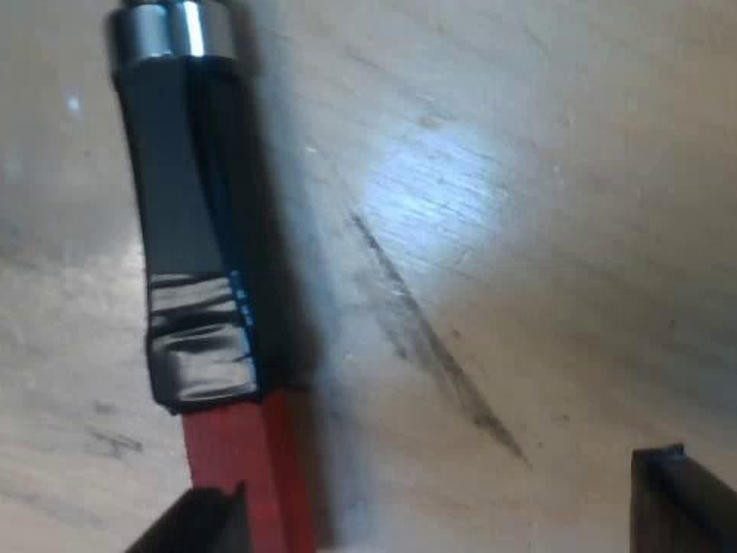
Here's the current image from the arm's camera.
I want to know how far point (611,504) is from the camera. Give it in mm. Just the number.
211

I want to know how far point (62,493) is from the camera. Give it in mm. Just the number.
239

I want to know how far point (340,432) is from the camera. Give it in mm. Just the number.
222

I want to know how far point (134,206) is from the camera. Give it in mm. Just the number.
225

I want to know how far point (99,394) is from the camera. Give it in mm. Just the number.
233

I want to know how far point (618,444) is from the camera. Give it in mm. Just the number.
209

